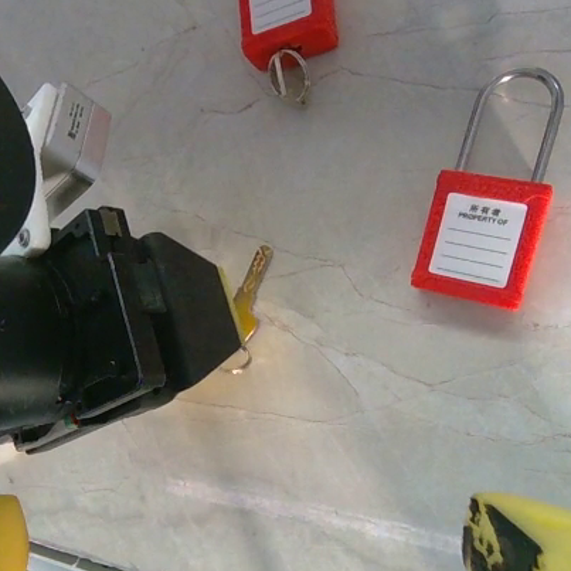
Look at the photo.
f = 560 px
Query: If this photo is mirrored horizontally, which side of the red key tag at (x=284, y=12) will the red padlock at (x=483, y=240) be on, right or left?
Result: left
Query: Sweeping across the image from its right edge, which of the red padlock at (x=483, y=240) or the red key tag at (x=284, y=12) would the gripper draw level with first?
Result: the red padlock
